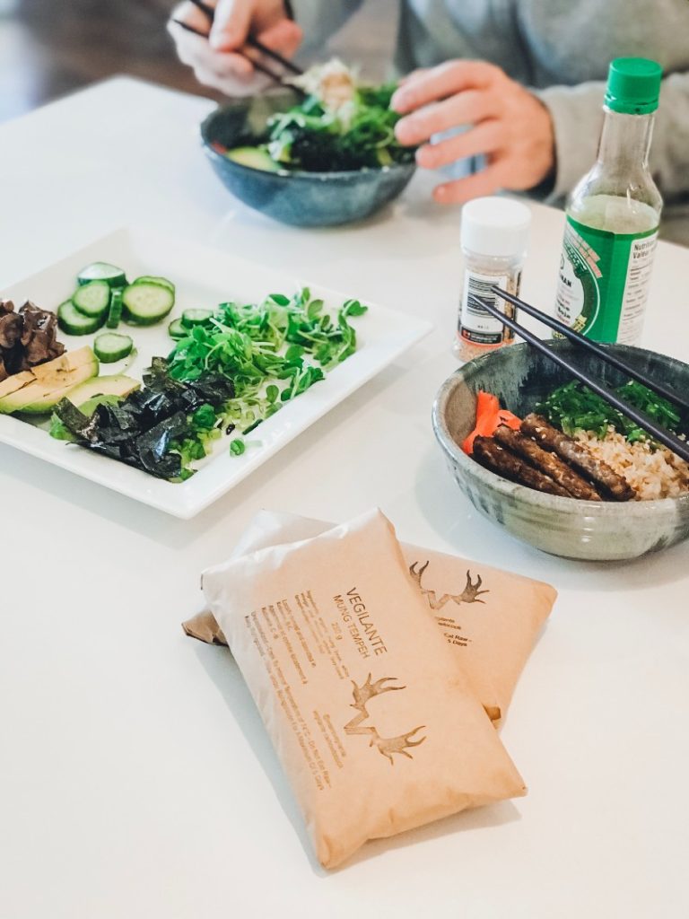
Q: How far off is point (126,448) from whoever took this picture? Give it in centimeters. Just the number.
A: 83.7
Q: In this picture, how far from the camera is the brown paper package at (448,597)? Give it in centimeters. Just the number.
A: 73.5
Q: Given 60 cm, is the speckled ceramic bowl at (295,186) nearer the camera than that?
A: No.
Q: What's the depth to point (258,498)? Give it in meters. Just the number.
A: 0.848
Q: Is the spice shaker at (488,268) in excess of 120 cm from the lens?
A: No.
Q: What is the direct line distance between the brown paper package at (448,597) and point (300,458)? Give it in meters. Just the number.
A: 0.176
